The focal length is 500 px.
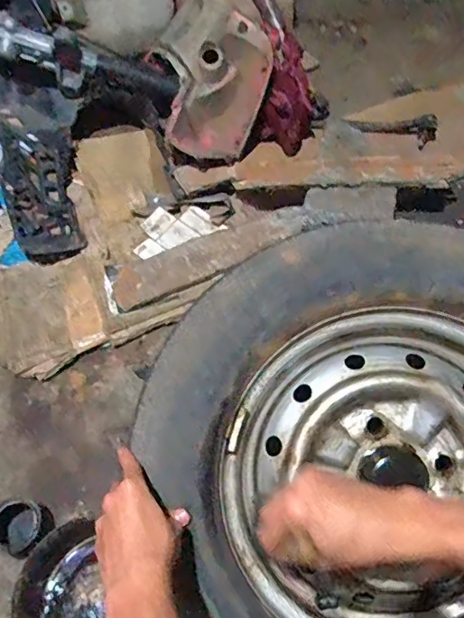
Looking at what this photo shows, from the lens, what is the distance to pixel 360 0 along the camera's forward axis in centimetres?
144.6

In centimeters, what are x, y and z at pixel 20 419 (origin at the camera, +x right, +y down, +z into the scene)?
(-35.1, 18.3, 83.3)

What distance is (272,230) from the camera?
99.8 centimetres

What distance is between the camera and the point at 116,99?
1106 millimetres

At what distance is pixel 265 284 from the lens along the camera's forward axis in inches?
20.80

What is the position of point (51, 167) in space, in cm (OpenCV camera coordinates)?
(-36.5, -28.7, 104.3)

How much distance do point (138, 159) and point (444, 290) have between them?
764mm

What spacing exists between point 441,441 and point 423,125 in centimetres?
79.6

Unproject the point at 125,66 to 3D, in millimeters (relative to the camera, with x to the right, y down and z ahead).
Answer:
(-222, -509, 1087)

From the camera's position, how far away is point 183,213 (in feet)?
3.37

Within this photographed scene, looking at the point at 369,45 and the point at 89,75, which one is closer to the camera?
the point at 89,75

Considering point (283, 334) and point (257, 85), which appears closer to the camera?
point (283, 334)

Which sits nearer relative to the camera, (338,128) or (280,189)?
(280,189)

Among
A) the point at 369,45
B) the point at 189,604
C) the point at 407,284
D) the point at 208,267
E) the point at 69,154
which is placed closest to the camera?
the point at 189,604

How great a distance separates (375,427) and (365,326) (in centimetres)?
11.0

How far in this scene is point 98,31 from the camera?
1.06 metres

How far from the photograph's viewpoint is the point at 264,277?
0.53 meters

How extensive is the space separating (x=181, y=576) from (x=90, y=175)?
80.9cm

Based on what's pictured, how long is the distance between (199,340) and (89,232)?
1.914ft

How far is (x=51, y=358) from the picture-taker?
0.86 meters

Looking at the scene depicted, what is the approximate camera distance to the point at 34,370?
86.2 cm

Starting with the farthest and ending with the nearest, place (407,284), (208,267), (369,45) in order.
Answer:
(369,45) → (208,267) → (407,284)

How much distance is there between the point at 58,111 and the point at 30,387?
603mm
